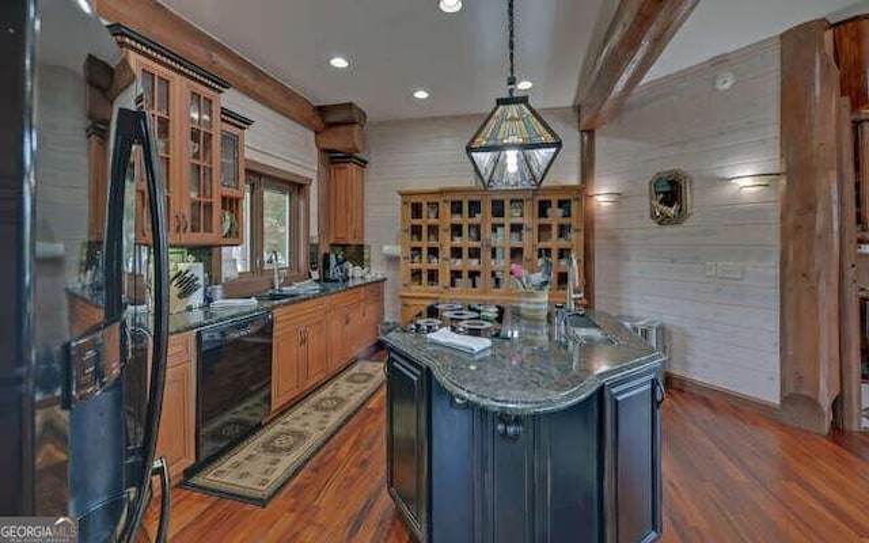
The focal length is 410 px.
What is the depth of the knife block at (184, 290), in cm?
300.8
